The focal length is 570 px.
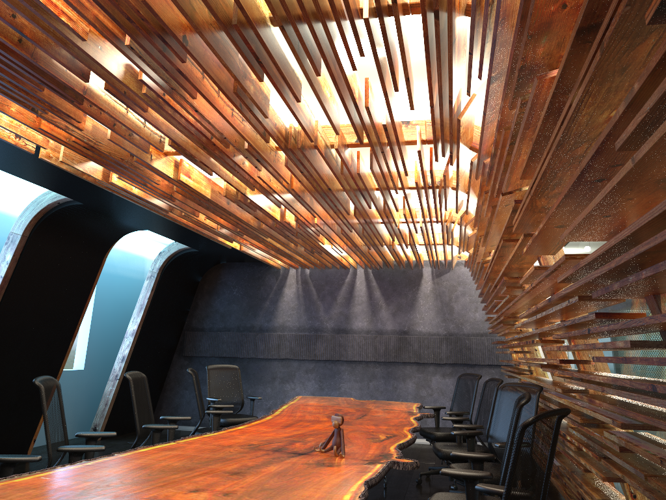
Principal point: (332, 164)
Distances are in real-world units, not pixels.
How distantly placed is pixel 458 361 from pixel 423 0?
8650 millimetres

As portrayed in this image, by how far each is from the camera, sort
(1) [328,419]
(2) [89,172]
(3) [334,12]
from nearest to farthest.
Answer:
(3) [334,12]
(2) [89,172]
(1) [328,419]

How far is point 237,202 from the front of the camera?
6.07 m

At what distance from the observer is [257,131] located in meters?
4.06

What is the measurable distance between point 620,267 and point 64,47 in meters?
2.76

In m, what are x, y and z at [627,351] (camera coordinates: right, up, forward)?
(2.90, -1.83, 5.60)

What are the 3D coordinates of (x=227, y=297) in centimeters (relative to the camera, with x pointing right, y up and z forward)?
(-205, -259, 1108)

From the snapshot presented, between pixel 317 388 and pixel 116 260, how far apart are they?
4.39m

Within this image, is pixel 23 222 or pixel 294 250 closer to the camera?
pixel 23 222

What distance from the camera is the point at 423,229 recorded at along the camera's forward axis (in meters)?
7.49

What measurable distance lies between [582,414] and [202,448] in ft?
8.12

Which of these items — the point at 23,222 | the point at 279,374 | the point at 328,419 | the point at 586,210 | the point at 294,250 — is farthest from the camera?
the point at 279,374

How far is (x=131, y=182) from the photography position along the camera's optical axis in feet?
17.9

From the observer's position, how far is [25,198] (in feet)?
27.5

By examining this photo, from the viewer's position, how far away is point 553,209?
258cm

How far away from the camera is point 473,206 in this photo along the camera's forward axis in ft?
18.8

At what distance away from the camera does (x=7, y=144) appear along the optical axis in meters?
4.82

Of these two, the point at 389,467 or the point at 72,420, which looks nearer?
the point at 389,467

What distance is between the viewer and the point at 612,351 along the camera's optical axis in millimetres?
6155

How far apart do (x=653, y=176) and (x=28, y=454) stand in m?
8.65

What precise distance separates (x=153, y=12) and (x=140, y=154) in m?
2.27

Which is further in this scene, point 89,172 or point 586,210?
point 89,172

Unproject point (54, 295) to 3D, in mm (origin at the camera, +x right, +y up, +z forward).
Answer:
(-3607, -1701, 7383)
